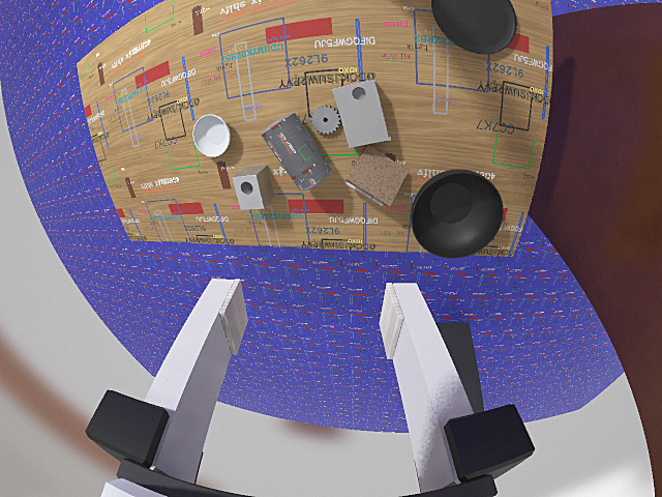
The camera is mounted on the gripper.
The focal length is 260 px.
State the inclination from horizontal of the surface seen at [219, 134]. 1 degree
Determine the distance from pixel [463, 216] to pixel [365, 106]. 27.5 cm
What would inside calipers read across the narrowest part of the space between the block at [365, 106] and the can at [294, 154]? 4.5 cm
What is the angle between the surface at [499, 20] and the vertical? 90 degrees
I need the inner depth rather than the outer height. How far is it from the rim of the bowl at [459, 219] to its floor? 5.6 cm
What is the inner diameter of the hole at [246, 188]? 2.5 cm
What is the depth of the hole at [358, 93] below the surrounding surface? 1.1 cm
